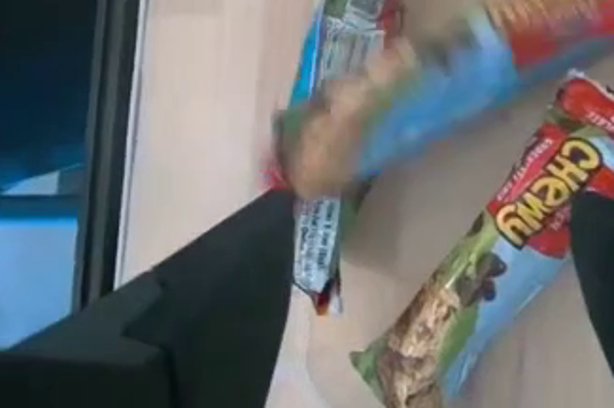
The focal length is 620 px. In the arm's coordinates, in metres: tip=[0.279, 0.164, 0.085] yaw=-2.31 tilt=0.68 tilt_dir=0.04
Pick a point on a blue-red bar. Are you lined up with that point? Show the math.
Blue-red bar: pixel (486, 42)
Spot straight below the gripper: (539, 209)
Gap right in the picture: about -0.012 m
Gap up in the picture: about 0.044 m
Picture right, in the arm's axes = (cos(yaw), sin(yaw)) = (cos(-2.31), sin(-2.31)) = (-0.674, -0.739)
Picture up, in the arm's axes = (-sin(yaw), cos(yaw)) = (0.739, -0.674)
Move = gap right * picture right + gap up * picture up = -0.012 * (-0.674, -0.739) + 0.044 * (0.739, -0.674) = (0.041, -0.021) m
New position = tip + move = (0.279, 0.164) + (0.041, -0.021) = (0.320, 0.143) m
Length of the move = sqrt(0.041^2 + (-0.021)^2) = 0.046 m
Lined up (within 0.02 m)? 0.046 >= 0.02, so no
